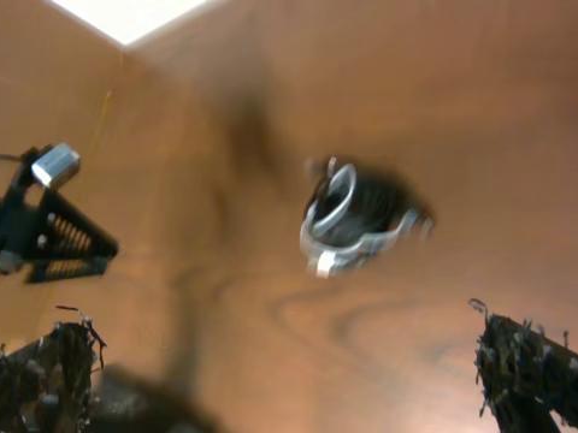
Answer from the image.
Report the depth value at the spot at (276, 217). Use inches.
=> It's roughly 20.3 inches from the lens.
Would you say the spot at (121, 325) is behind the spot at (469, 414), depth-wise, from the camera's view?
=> yes
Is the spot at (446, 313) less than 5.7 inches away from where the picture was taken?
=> no
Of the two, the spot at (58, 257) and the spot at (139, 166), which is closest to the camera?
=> The spot at (58, 257) is closest.
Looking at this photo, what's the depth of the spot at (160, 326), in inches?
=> 24.4 inches.
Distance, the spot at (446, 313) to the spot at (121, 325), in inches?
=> My estimate is 22.5 inches.
